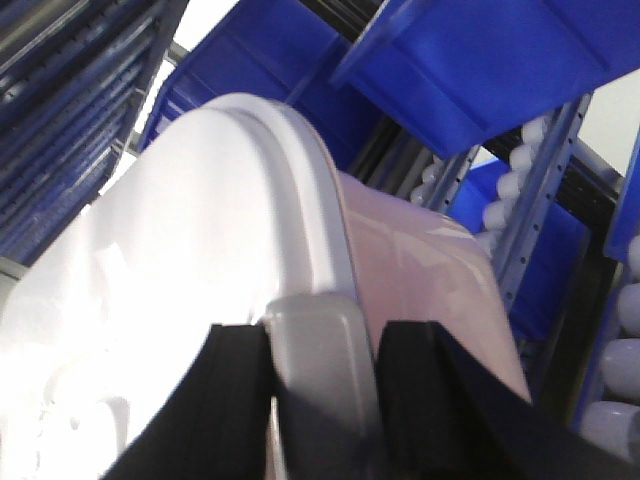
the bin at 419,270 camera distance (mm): 179
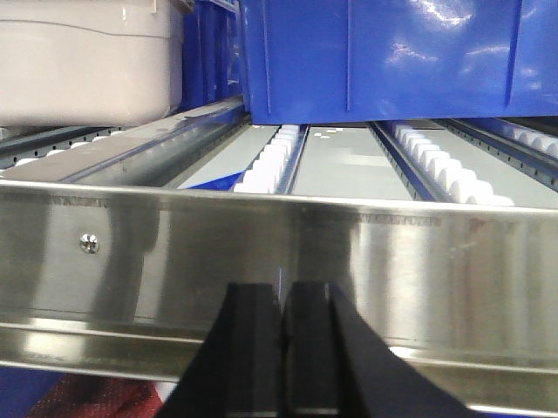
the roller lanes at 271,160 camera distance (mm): 342
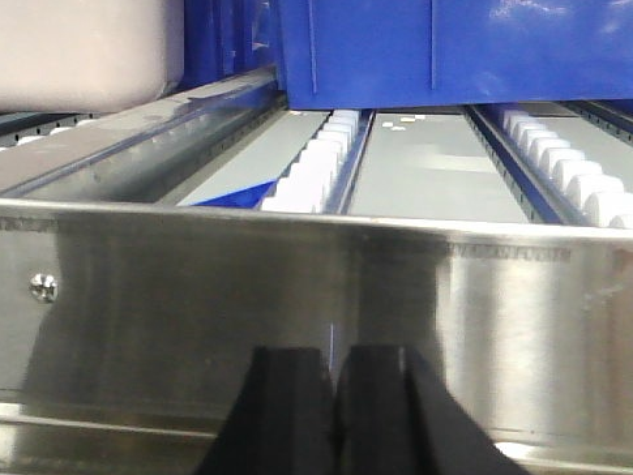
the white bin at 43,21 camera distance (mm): 442
